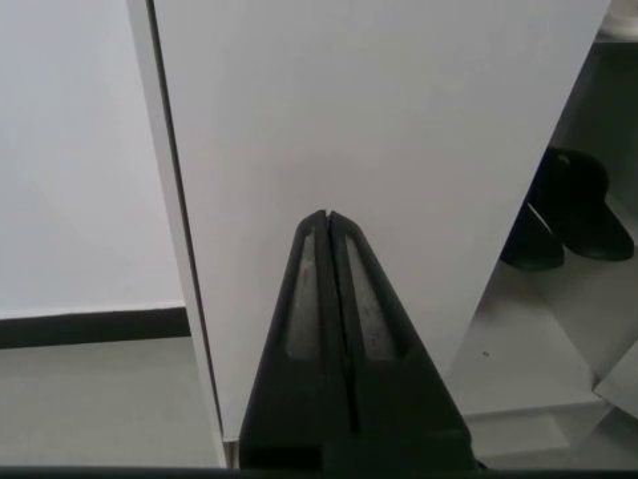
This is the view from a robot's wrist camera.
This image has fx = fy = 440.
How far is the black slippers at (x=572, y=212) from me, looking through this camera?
51.7 cm from the camera.
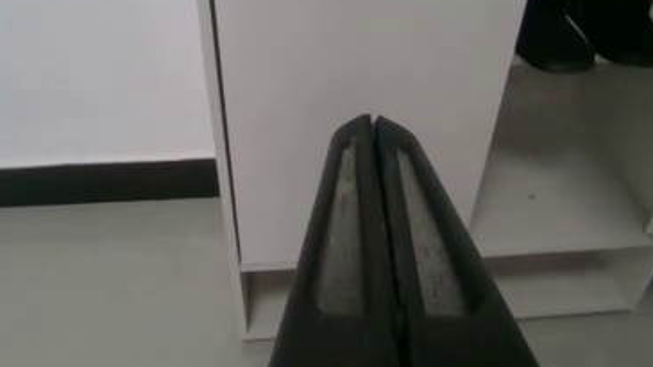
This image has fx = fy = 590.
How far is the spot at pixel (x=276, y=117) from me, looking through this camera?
53.1 cm from the camera.
